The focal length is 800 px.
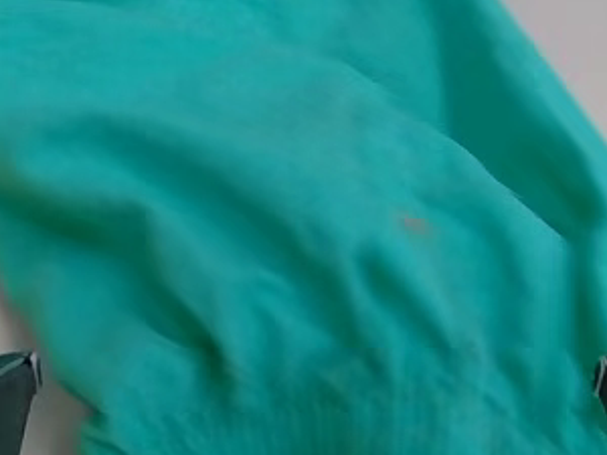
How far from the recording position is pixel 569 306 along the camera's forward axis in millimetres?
193

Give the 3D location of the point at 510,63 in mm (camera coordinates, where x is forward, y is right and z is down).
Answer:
(286, 72, -56)

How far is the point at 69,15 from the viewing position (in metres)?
0.268

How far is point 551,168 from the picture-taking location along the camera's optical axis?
256 millimetres

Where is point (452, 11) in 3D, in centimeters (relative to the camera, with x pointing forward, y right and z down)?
(31.6, 5.7, -8.2)

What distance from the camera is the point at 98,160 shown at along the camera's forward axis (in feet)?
0.619

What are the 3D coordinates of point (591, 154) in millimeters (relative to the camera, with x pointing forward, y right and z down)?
(251, 89, -22)

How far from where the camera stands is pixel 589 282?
0.207 m

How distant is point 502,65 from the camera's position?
0.287 metres

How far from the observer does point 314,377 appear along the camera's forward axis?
0.155m

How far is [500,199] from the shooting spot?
206 millimetres

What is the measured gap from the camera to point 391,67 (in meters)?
0.307
